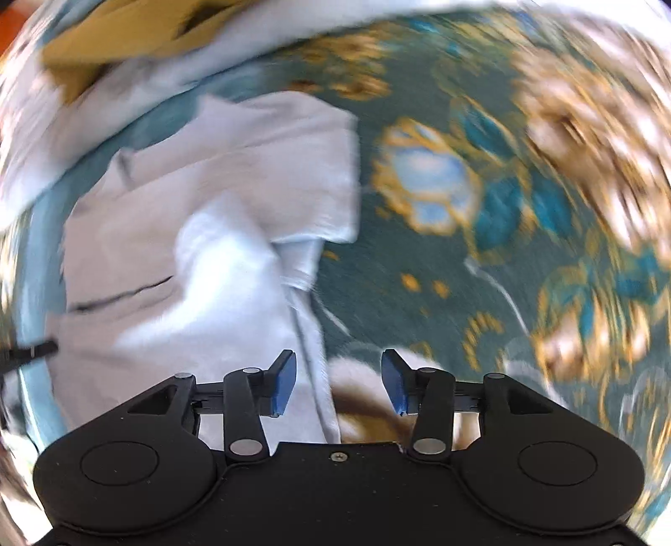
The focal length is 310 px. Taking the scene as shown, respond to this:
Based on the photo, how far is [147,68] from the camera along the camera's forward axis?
25.0 cm

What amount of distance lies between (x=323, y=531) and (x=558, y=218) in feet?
0.708

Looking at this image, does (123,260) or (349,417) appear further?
(123,260)

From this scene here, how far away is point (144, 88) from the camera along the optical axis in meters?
0.262

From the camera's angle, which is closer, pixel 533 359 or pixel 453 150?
pixel 533 359

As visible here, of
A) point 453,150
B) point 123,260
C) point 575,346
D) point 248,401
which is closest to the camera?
point 248,401

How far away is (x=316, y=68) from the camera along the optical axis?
0.782ft

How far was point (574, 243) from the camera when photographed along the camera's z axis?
0.166 m

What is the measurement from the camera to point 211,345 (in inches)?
7.13

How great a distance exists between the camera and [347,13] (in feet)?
0.684

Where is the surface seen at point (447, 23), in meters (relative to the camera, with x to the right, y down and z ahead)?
(0.103, -0.253, 0.214)

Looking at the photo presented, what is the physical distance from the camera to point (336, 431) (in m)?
0.187

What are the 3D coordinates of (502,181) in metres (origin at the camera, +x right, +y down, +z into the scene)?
(0.108, -0.069, 0.184)

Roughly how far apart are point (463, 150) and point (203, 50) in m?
0.276

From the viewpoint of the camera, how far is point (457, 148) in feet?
0.643

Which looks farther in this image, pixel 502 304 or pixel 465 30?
pixel 465 30

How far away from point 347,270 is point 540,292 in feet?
0.414

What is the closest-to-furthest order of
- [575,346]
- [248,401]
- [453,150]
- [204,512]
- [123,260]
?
[204,512] → [248,401] → [575,346] → [453,150] → [123,260]

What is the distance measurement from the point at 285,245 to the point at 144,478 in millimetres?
170

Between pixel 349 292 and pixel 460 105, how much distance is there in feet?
0.544

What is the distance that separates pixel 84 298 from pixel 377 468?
359 mm

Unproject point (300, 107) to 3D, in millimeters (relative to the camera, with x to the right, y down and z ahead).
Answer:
(-34, -143, 227)

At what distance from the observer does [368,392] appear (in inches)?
7.37
